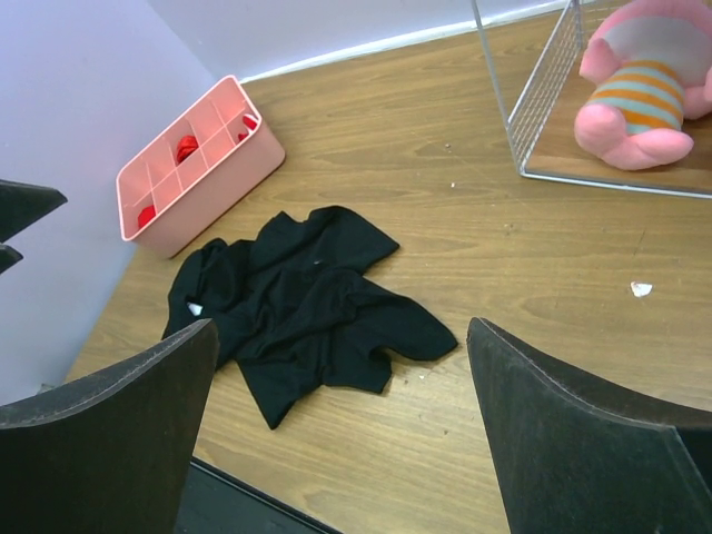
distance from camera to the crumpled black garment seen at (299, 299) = 54.3cm.
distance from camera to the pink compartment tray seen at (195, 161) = 76.1cm.
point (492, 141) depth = 55.0cm.
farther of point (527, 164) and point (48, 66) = Point (48, 66).
